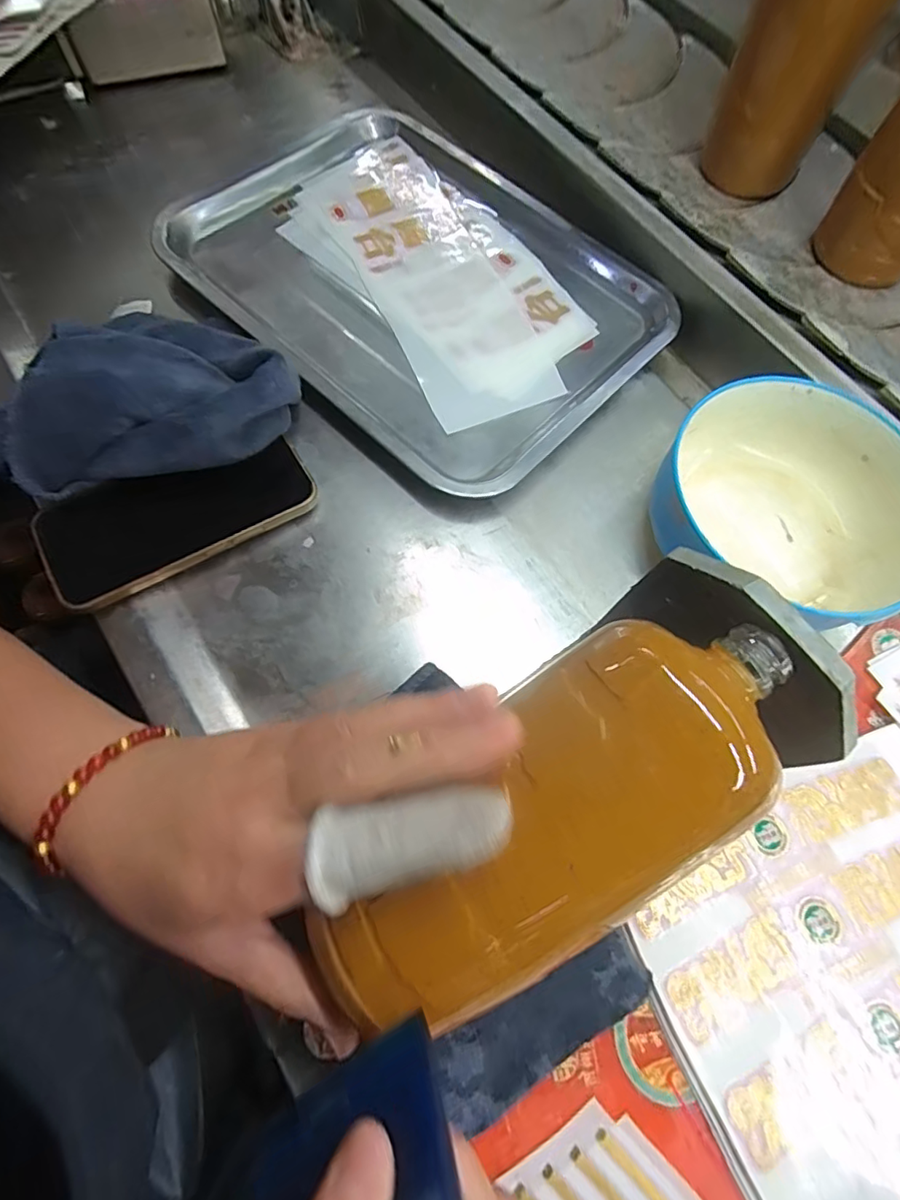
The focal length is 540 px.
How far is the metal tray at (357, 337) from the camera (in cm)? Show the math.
Edge pixels: (183, 200), (523, 481)
Actual span ≈ 34.2 cm
Span in pixels = √((523 - 183)² + (481 - 200)²) = 441 px
Depth = focal length × actual span / span in pixels = 540 × 34.2 / 441 = 41.9 cm
